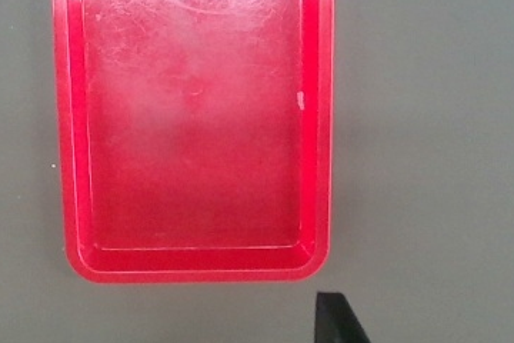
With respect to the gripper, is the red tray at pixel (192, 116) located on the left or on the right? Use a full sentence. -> To grasp the red tray at pixel (192, 116), the jaws have to slide right.
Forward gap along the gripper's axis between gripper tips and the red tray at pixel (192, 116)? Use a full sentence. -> The red tray at pixel (192, 116) lies ahead of the gripper tips, along the gripper axis, by 15.8 in.
